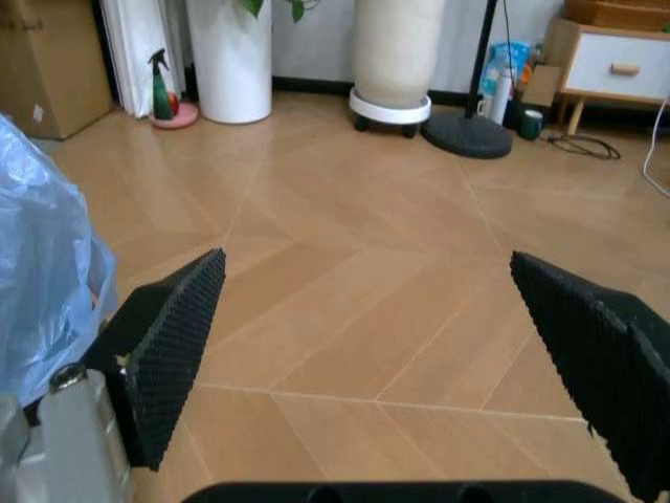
Question: How far is pixel <619, 153> from where the picture was taken (cm)?
Answer: That's 157 centimetres.

Question: What is the Euclidean distance between pixel <619, 153> and pixel <500, 231> (cm)?
Answer: 100 centimetres

Question: Given pixel <474, 446> and pixel <396, 136>, return the one closer to the camera.
Answer: Pixel <474, 446> is nearer.

Question: Pixel <415, 118> is less than 64 centimetres from camera, true? Write 1 for yes and 0 for no.
Answer: 0

